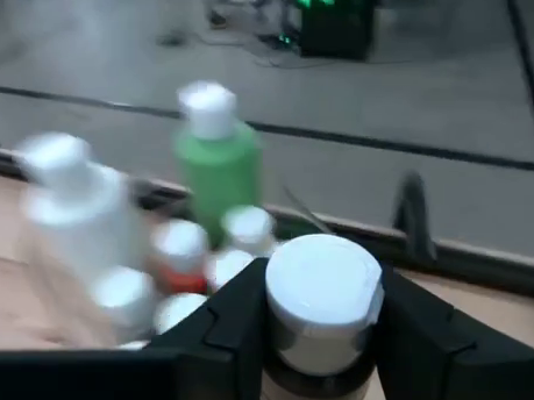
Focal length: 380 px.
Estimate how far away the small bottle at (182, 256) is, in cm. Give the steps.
Actual span ~ 2.9 cm
Edge pixels: (157, 256), (206, 256)
Span in the image = 206 - 157 = 49 px
Depth = focal length * actual span / span in the image = 380 * 2.9 / 49 = 22.5 cm
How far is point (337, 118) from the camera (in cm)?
212.3
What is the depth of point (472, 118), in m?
2.049
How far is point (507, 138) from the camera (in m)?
1.904
